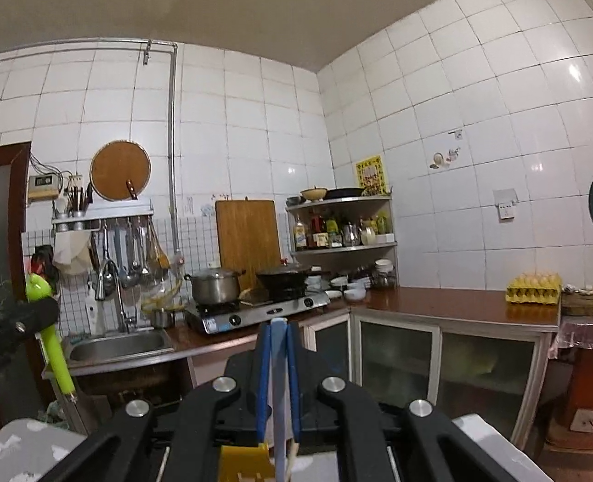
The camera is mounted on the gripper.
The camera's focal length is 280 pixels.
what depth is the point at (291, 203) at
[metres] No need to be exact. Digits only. 2.0
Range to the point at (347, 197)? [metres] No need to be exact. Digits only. 1.8
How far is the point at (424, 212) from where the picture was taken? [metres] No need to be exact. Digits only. 1.7
